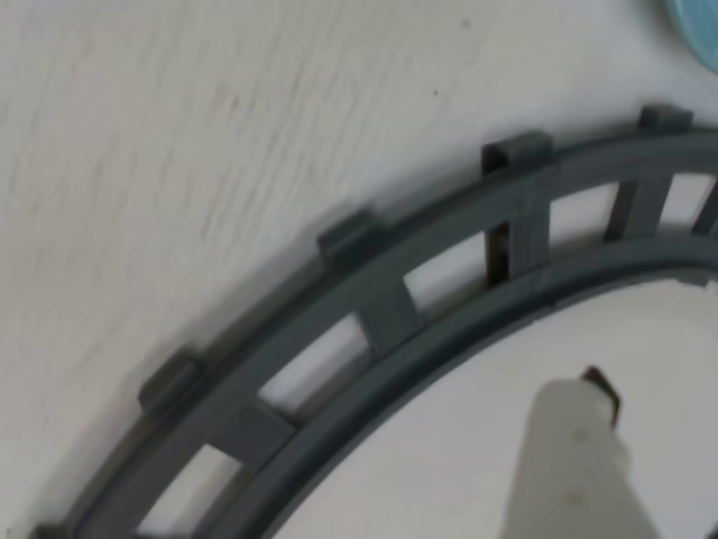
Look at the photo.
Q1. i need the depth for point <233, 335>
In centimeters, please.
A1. Point <233, 335> sits about 13.9cm away.

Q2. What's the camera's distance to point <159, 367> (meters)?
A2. About 0.136m.

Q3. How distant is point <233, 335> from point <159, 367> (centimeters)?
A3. My estimate is 1.5cm.

